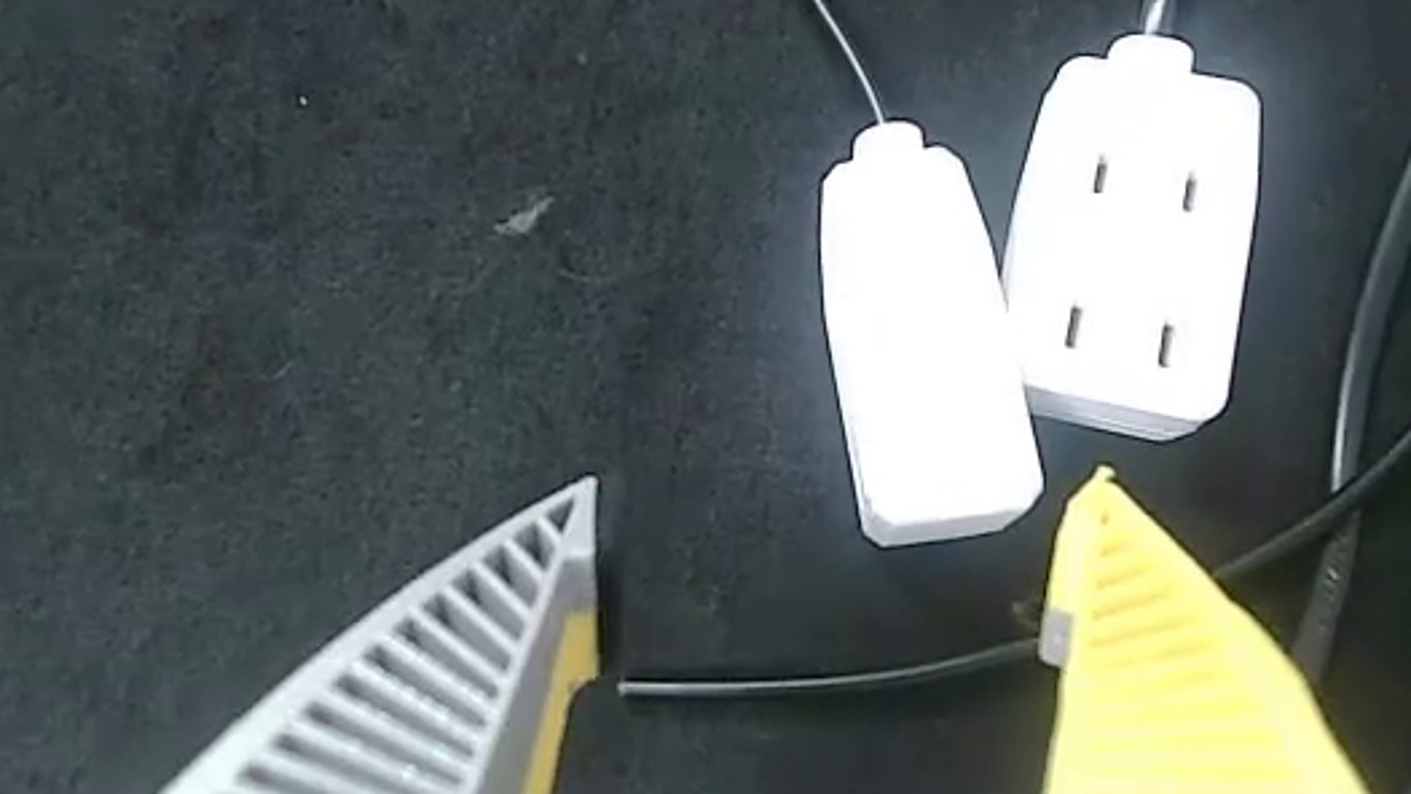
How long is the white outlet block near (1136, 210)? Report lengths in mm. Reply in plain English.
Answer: The object referred to as the white outlet block near (1136, 210) is roughly 55 mm long.
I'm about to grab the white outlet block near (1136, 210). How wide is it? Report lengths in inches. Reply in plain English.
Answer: The breadth of the white outlet block near (1136, 210) is about 1.1 in.
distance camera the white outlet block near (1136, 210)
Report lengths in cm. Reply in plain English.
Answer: From the viewpoint of this photo, the white outlet block near (1136, 210) is 15.7 cm away.
